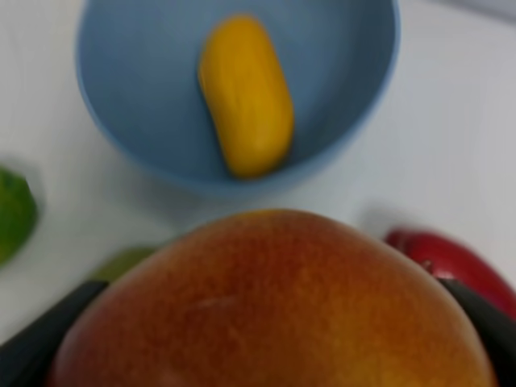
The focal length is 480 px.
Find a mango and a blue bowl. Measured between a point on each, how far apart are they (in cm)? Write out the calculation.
Mango: at (243, 81), depth ≈ 32.2 cm
Blue bowl: at (139, 46), depth ≈ 35.8 cm
Offset across the image ≈ 8.4 cm
Depth offset = 35.8 - 32.2 = 3.6 cm
Distance = √(offset across the image² + depth offset²) = √(8.4² + 3.6²) = 9.1 cm
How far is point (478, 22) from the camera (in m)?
0.381
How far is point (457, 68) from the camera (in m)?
0.372
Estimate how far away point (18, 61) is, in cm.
42.2
